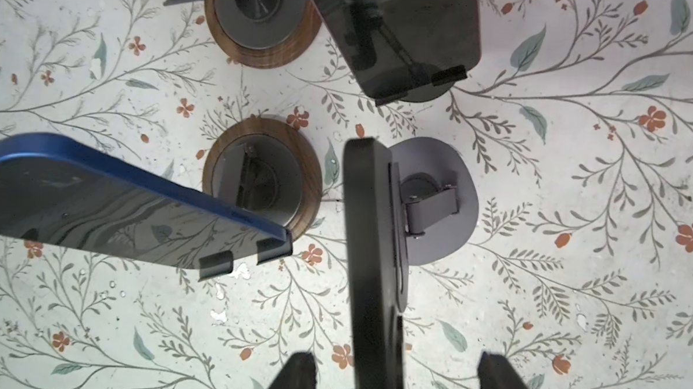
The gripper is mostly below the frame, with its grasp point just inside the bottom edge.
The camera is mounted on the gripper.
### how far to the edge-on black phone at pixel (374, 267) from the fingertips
The gap is 2.9 centimeters.

